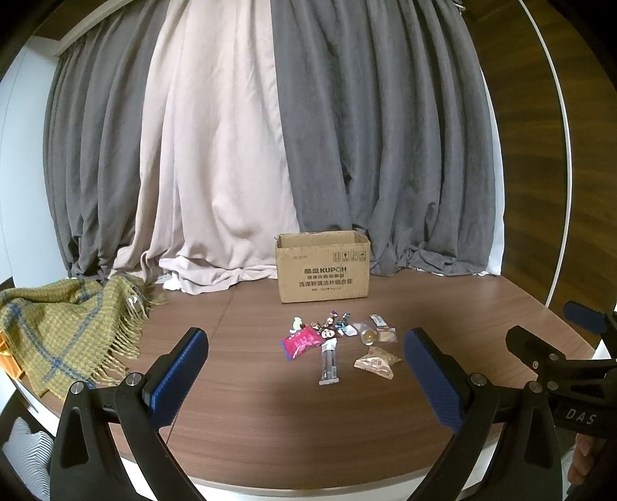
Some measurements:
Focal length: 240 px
The range from the camera to the spot at (191, 212) is 58.7 cm.
The depth of the spot at (247, 444) is 24.7 cm.
Between the spot at (373, 316) and the spot at (268, 364), the one more in the foreground is the spot at (268, 364).
In this image, the depth of the spot at (312, 81) is roughly 51.1 cm.
Going straight from the spot at (168, 330) to the spot at (148, 314) covers 12.5 cm.
In camera coordinates, the spot at (148, 314) has a depth of 55.4 cm.
From the lens, the spot at (168, 330) is about 49.6 cm away.
Going straight from the spot at (191, 212) to the spot at (373, 316) covers 54.0 cm.
